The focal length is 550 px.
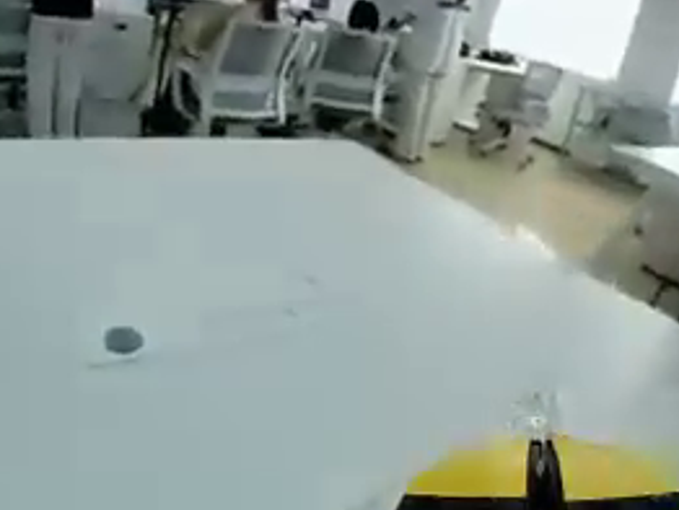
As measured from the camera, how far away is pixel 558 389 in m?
0.55

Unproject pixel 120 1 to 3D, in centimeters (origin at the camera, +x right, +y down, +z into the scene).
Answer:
(-147.1, -141.6, 294.4)

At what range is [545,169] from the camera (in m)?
4.39

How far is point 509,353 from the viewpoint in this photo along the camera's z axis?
608 mm

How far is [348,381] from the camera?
530 millimetres

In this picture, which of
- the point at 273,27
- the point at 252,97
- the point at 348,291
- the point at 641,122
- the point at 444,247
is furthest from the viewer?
the point at 641,122

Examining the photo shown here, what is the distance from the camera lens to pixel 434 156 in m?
4.12

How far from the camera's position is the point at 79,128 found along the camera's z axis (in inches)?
108.42

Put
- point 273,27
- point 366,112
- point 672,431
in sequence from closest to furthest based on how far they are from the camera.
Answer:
point 672,431
point 273,27
point 366,112

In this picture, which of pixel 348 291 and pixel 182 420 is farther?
pixel 348 291

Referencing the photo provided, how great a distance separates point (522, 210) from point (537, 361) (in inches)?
115.01

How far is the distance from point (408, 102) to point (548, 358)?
10.368ft

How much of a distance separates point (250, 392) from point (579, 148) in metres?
4.81

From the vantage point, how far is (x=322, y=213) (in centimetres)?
87.9

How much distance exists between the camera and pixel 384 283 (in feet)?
2.36

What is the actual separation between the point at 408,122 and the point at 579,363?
3197mm

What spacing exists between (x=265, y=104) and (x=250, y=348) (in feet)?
7.93

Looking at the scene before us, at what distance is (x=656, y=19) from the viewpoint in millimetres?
3962

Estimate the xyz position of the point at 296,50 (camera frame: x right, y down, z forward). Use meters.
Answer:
(-0.265, -1.018, 2.695)

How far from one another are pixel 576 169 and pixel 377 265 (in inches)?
175.39

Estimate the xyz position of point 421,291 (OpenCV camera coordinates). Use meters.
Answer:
(0.106, 0.047, 0.716)

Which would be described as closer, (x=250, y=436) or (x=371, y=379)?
(x=250, y=436)
